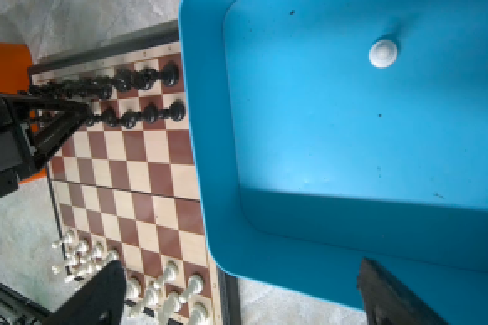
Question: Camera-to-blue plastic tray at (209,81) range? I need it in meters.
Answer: Estimated at 0.190 m.

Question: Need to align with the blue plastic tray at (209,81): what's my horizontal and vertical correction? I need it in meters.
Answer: Needs 0.021 m left and 0.031 m up to point at the blue plastic tray at (209,81).

